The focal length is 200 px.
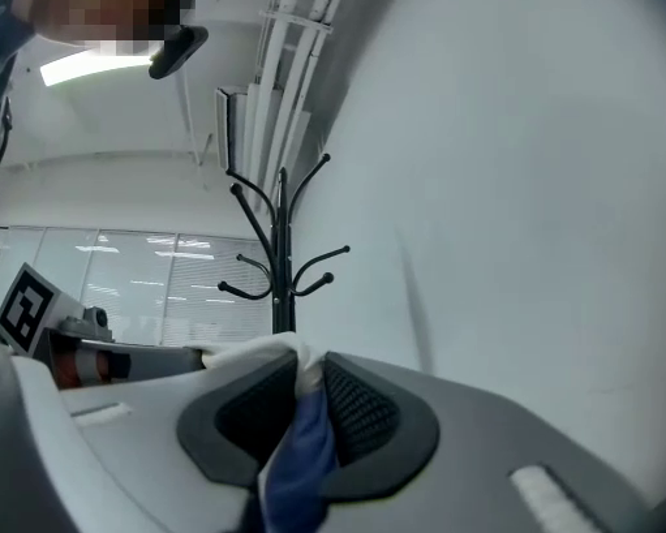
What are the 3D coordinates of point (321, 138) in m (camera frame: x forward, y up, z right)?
(1.493, 1.099, -0.084)

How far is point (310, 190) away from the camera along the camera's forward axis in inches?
67.72

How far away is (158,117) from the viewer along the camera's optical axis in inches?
54.52

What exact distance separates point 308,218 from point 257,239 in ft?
2.547

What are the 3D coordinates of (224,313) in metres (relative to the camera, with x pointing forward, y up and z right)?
(1.809, -0.495, -1.095)

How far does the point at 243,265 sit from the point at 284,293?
1.839 meters

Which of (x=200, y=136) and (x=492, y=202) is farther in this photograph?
(x=200, y=136)

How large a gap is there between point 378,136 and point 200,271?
6.699 feet

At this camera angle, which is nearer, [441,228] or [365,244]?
[441,228]

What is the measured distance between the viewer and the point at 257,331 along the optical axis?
1.880m

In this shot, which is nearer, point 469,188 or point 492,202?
point 492,202

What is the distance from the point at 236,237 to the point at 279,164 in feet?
3.203

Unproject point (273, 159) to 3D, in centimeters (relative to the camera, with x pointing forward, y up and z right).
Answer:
(158.9, 97.8, -53.7)

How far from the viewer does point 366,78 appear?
0.805 metres

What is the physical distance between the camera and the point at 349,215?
1012 mm

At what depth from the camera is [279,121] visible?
49.23 inches

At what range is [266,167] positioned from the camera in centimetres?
172.5

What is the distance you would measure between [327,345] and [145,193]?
2753 mm

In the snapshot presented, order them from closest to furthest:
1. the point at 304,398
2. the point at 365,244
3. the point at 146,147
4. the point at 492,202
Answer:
the point at 304,398, the point at 492,202, the point at 365,244, the point at 146,147

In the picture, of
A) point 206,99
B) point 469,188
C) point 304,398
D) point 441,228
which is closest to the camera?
point 304,398

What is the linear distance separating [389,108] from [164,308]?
94.71 inches

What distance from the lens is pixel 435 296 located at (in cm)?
51.9

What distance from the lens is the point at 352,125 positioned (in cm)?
98.3
